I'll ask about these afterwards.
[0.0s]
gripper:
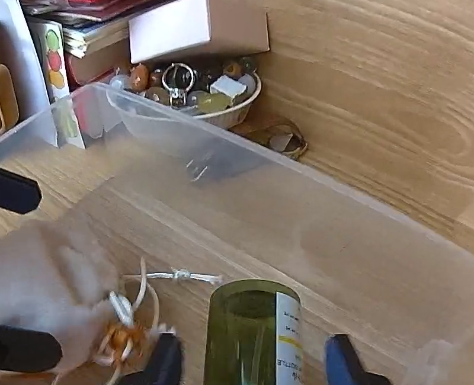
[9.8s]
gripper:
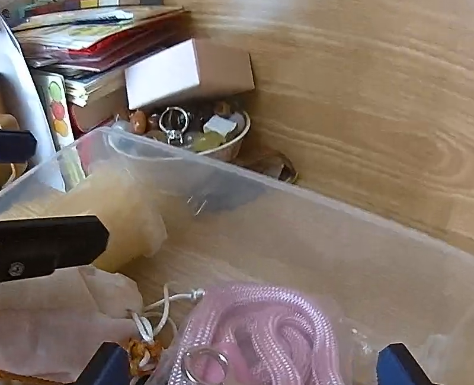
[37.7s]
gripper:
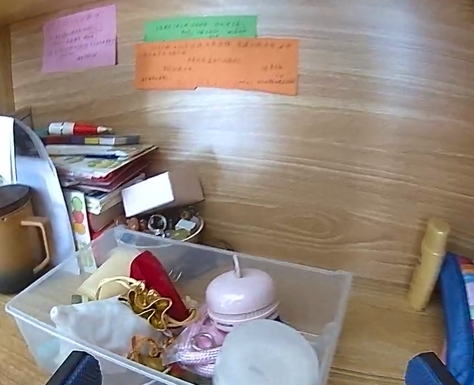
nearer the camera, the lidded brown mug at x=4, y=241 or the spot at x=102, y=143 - the lidded brown mug at x=4, y=241
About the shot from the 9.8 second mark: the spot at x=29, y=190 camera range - 20.0 centimetres
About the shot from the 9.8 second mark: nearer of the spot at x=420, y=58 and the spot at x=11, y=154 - the spot at x=11, y=154
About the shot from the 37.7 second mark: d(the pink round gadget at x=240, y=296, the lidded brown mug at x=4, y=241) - 28.5 centimetres
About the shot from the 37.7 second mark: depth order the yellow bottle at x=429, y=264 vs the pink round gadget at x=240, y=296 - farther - the yellow bottle
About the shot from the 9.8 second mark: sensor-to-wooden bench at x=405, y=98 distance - 23.7 centimetres
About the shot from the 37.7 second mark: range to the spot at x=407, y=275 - 40.5 centimetres
